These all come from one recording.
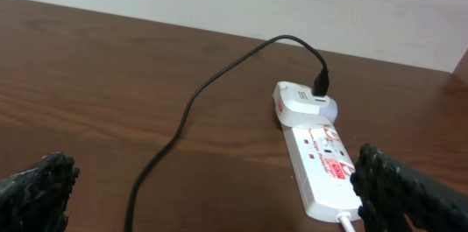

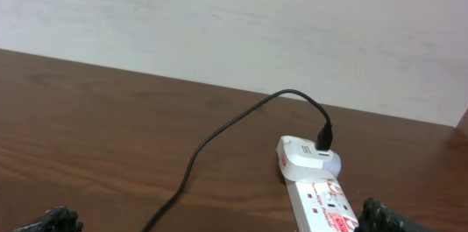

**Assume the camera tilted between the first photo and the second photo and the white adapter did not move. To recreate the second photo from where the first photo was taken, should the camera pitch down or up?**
Up

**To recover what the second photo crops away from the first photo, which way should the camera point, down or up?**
Down

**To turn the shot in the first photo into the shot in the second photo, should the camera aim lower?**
No

